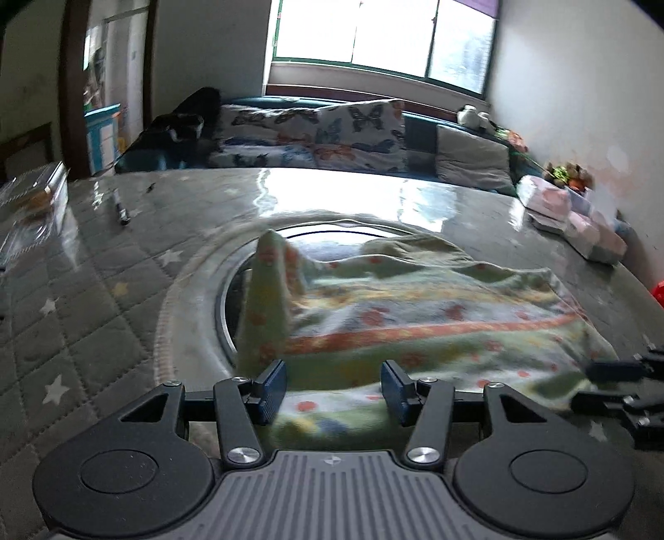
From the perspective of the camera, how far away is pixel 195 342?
0.194 metres

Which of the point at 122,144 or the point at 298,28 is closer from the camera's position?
the point at 298,28

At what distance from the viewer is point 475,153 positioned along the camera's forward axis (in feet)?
5.958

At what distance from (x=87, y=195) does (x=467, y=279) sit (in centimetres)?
55.7

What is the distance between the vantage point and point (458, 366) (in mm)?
181

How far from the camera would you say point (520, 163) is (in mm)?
1943

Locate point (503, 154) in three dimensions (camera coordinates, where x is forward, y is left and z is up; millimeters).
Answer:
(1851, -1234, 1008)

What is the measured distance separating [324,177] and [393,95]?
2.391 m

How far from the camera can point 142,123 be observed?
1.594 m

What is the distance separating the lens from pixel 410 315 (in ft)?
0.690

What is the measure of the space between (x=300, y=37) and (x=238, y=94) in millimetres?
1043

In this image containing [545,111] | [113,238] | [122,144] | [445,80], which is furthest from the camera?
[122,144]

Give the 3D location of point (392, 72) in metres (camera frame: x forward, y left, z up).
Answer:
(2.235, -0.528, 1.991)

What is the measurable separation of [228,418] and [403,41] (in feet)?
10.222

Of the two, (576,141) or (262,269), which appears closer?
(262,269)

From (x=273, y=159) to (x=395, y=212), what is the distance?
133.6 centimetres

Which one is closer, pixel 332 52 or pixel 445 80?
pixel 332 52

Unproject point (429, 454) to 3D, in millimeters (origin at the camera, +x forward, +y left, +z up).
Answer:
(61, -22, -37)

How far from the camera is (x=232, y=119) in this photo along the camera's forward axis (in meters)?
1.537

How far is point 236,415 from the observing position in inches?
3.09

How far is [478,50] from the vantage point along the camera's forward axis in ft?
6.878

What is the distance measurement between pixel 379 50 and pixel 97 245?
2.888m

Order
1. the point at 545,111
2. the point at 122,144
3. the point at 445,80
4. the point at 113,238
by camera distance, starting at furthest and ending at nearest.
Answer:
the point at 122,144 → the point at 445,80 → the point at 545,111 → the point at 113,238
